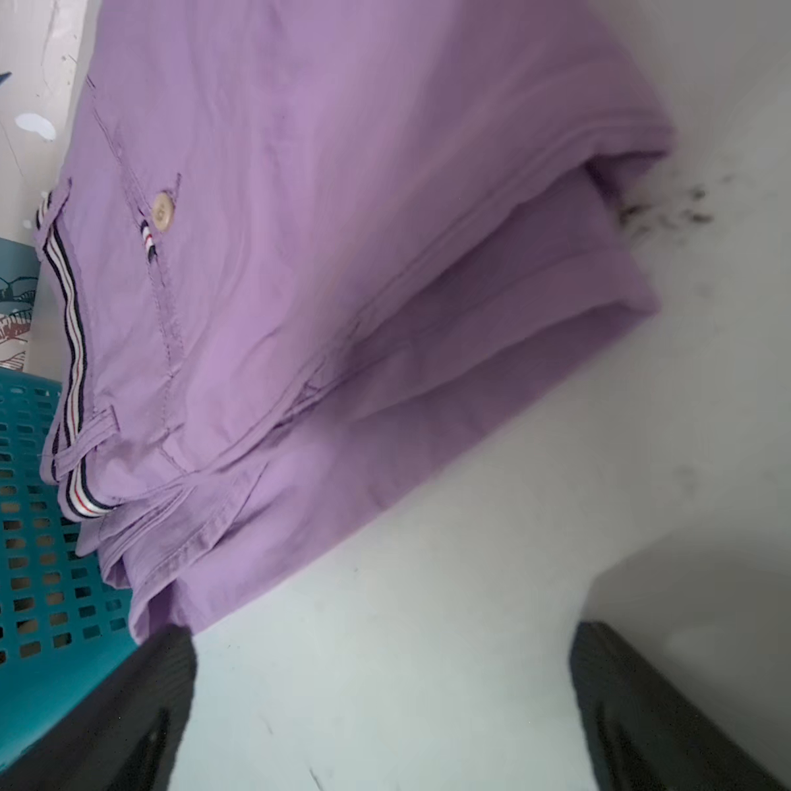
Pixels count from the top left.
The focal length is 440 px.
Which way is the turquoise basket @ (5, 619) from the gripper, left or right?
Left.
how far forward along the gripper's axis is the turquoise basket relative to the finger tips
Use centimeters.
7.4 cm.
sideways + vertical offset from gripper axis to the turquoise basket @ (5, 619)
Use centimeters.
Left by 17.0 cm and down by 8.9 cm.
